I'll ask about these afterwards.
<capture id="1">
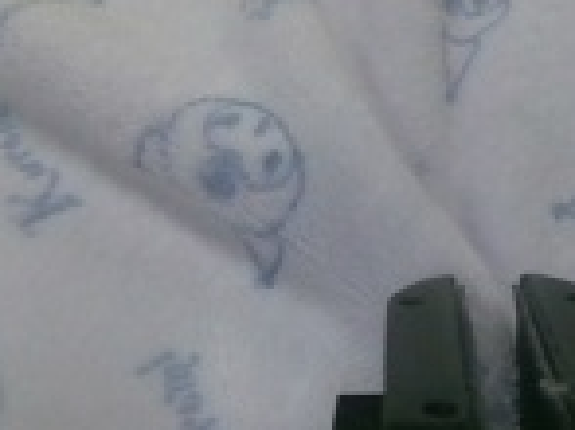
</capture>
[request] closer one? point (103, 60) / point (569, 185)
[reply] point (569, 185)
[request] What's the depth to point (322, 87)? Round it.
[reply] 0.14 m
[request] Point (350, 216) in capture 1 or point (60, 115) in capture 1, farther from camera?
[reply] point (60, 115) in capture 1
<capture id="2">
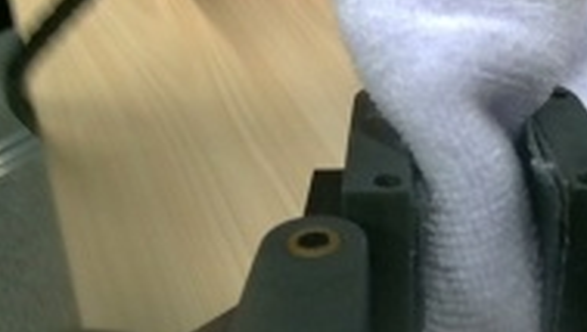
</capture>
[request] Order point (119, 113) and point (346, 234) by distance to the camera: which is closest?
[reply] point (346, 234)
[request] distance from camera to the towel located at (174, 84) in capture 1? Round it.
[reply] 0.15 m
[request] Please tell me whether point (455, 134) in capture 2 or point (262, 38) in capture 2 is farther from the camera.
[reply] point (262, 38) in capture 2
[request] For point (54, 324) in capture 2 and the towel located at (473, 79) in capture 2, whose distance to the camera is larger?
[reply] point (54, 324) in capture 2
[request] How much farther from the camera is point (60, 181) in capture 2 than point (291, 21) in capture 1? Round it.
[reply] 0.17 m
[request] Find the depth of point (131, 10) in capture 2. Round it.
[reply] 0.40 m
